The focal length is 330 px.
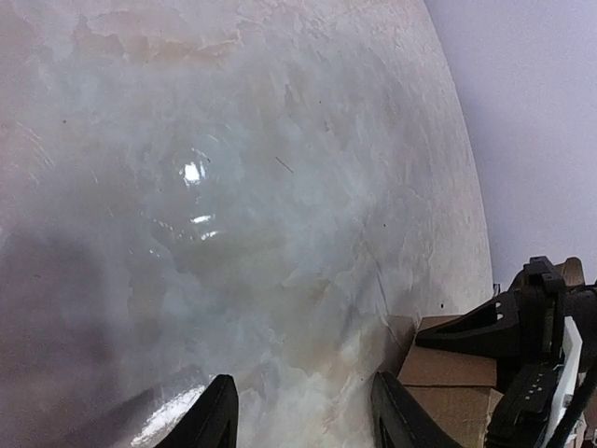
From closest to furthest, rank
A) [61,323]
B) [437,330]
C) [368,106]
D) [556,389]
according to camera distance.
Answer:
[61,323] < [556,389] < [437,330] < [368,106]

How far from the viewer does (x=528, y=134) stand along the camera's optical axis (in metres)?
0.552

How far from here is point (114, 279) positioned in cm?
9.2

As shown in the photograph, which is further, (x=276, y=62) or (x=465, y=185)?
(x=465, y=185)

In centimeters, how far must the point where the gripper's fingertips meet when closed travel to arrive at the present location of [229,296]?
4.9

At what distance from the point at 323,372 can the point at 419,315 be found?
0.457ft

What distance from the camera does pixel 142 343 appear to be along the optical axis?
96 mm

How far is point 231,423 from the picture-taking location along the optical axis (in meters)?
0.086

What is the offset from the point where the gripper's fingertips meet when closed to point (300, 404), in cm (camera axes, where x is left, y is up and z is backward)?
(0.1, -3.9, -5.3)

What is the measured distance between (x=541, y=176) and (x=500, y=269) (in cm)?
23.1

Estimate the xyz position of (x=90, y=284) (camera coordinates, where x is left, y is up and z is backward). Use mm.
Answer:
(64, -18, -86)

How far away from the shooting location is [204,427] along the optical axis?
0.064 m

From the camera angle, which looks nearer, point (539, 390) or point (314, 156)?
point (539, 390)

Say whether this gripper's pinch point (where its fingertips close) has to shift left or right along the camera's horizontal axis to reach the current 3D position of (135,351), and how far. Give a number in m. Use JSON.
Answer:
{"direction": "left", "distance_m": 0.055}

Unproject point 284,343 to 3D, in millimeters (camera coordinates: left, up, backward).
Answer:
(7, -54, -146)

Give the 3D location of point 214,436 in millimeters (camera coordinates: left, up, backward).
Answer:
(21, -53, -69)

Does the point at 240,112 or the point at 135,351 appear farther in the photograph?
the point at 240,112

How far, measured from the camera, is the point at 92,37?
0.293ft

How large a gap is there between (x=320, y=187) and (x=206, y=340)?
101mm

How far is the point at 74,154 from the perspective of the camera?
8.5 centimetres

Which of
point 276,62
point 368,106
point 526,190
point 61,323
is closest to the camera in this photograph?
point 61,323

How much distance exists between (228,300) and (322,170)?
0.093m

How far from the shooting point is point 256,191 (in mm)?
143

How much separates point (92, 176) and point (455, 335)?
21.4 centimetres

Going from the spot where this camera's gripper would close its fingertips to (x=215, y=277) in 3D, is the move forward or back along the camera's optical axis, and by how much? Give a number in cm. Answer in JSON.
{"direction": "forward", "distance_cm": 2.8}

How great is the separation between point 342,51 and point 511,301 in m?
0.212

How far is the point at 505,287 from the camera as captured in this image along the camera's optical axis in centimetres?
66.0
